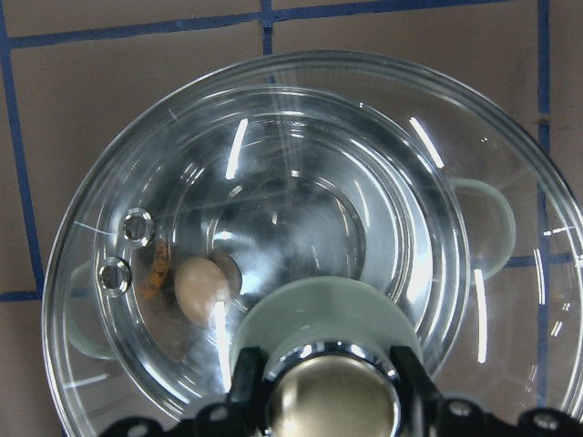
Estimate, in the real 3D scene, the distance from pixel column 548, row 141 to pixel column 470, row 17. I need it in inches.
5.1
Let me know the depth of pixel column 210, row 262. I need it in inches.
10.1
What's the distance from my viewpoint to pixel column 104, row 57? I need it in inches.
15.2
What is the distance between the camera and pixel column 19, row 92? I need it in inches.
15.5
